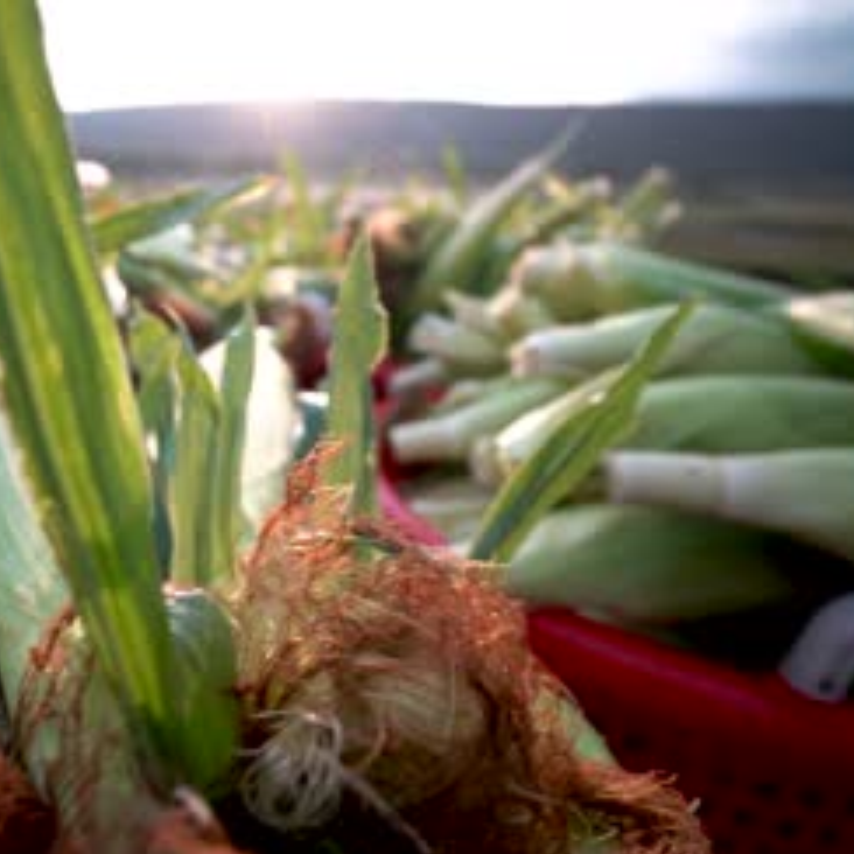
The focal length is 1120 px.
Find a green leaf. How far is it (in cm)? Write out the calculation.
Location: (355, 379)
Edges: (355, 512), (358, 236)
Size in the image = √((358 − 355)² + (512 − 236)²) = 276 px
Real size ≈ 8.7 cm
Depth = focal length × real size ÷ size in the image = 1120 × 8.7 ÷ 276 = 35.3 cm
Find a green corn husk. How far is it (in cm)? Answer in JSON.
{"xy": [19, 589], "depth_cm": 35.0}
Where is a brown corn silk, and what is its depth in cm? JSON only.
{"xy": [428, 715], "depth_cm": 25.4}
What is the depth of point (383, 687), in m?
0.26
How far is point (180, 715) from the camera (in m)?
0.25
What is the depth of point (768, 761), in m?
0.45
